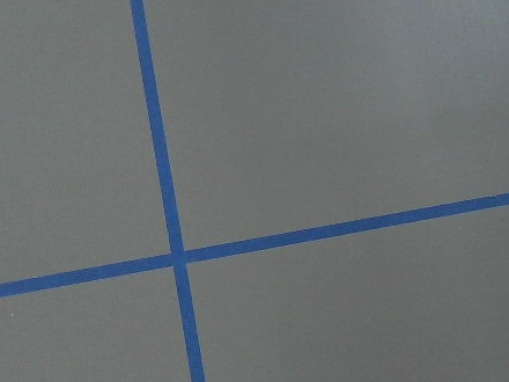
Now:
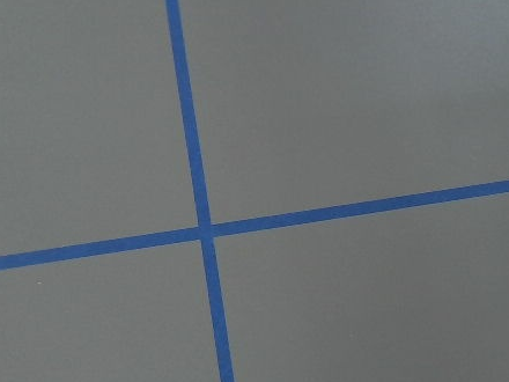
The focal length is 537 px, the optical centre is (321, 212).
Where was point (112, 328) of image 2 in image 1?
[87, 356]
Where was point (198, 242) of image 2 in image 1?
[171, 269]
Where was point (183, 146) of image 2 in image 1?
[154, 174]
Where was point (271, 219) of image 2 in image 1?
[243, 244]
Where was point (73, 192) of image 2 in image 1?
[45, 223]
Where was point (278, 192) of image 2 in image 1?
[249, 217]
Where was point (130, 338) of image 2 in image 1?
[104, 366]
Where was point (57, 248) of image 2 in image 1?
[30, 278]
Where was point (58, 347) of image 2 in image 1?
[32, 378]
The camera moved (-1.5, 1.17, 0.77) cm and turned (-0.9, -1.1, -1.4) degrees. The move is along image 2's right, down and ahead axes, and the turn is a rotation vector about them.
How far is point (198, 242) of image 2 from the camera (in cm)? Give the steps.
In image 1: (171, 269)
Lens distortion: small
Without the rotation = (171, 269) rotated by (0.9, 1.1, 1.4) degrees = (181, 257)
Parallax in x = 181 − 198 = -17 px
Pixels from centre = 181 − 321 = -140 px
Depth = (focal length × move right − pixels from centre × move ahead) ÷ parallax = (537 × (-1.5) − (-140) × 0.77) ÷ (-17) = (-805.5 − (-107.8)) ÷ (-17) = -697.7 ÷ (-17) = 41.0 cm
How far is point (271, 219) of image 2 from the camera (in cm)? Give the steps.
In image 1: (243, 244)
Lens distortion: small
Without the rotation = (243, 244) rotated by (0.9, 1.1, 1.4) degrees = (253, 234)
Parallax in x = 253 − 271 = -18 px
Pixels from centre = 253 − 321 = -68 px
Depth = (focal length × move right − pixels from centre × move ahead) ÷ parallax = (537 × (-1.5) − (-68) × 0.77) ÷ (-18) = (-805.5 − (-52.36)) ÷ (-18) = -753.14 ÷ (-18) = 41.8 cm
